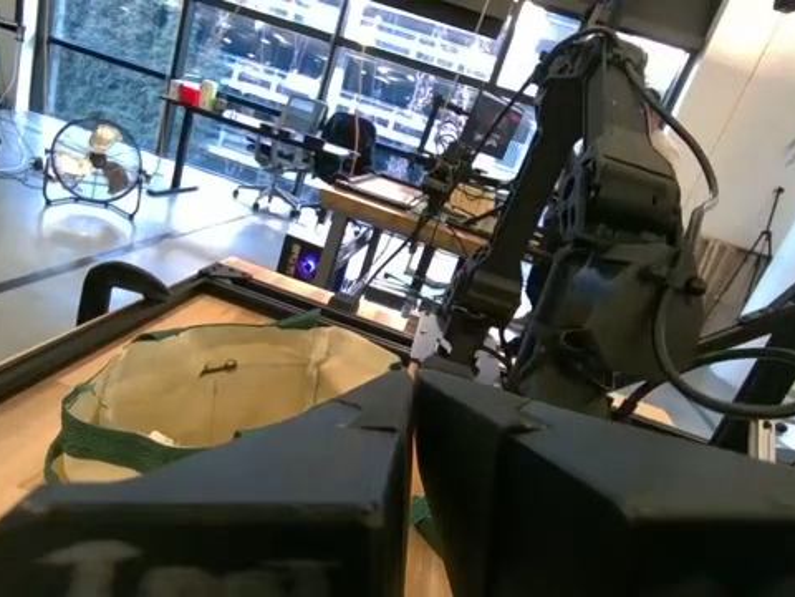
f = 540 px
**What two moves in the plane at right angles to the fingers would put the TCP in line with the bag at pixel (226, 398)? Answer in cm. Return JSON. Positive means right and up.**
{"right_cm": -10.9, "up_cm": -13.7}

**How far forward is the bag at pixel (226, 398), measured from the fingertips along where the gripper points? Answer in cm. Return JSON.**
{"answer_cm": 23.7}

